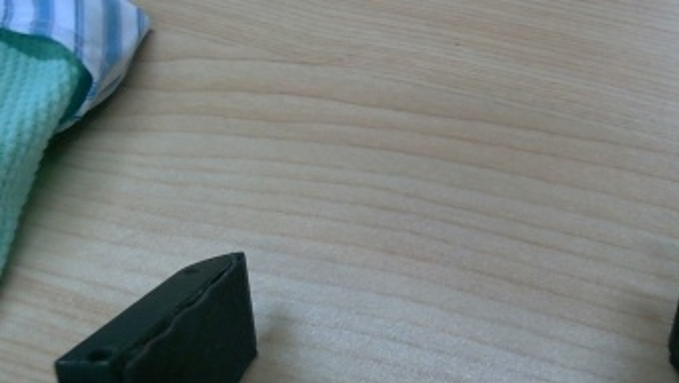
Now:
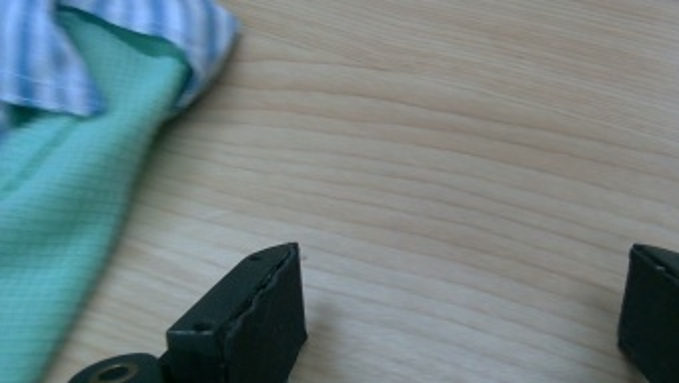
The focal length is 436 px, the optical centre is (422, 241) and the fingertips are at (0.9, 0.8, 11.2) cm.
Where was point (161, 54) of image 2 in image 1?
[50, 56]
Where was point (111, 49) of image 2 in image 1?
out of view
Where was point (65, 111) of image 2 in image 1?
out of view
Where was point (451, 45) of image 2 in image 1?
[384, 34]
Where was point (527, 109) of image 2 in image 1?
[467, 100]
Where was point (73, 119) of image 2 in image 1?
out of view
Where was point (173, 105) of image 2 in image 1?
[66, 114]
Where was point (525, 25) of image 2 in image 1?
[463, 9]
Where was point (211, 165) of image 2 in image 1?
[118, 179]
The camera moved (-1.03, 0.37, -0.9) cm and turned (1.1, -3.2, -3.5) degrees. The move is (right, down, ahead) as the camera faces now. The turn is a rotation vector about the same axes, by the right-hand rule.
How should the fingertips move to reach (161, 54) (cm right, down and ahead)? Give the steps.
Match in image 1: (50, 56)
Lens distortion: small
Corrected for the turn = (50, 56) rotated by (-1.1, 3.2, 3.5) degrees = (104, 53)
Shift in x = 104 - 161 = -57 px
Pixels from centre = 104 - 422 = -318 px
Depth = (focal length * move right - pixels from centre * move ahead) / shift = (436 * (-1.03) - (-318) * (-0.9)) / (-57) = (-449.08 - 286.2) / (-57) = -735.28 / (-57) = 12.9 cm
Right of the camera = (x - centre x) * depth / focal length = (161 - 422) * 12.9 / 436 = -7.7 cm
Down from the camera = (y - centre y) * depth / focal length = (54 - 241) * 12.9 / 436 = -5.5 cm
From the fingertips = (right, down, depth) - fingertips = (-7.7, -5.5, 12.9) - (0.9, 0.8, 11.2) = (-8.6, -6.3, 1.7) cm
Between the fingers? no
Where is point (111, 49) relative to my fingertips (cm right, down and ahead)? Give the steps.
Match in image 1: out of view, so can't triangulate
Depth ~ 13.3 cm
Right of the camera = (x - centre x) * depth / focal length = (111 - 422) * 13.3 / 436 = -9.5 cm
Down from the camera = (y - centre y) * depth / focal length = (49 - 241) * 13.3 / 436 = -5.9 cm
From the fingertips = (right, down, depth) - fingertips = (-9.5, -5.9, 13.3) - (0.9, 0.8, 11.2) = (-10.4, -6.7, 2.1) cm
Between the fingers? no
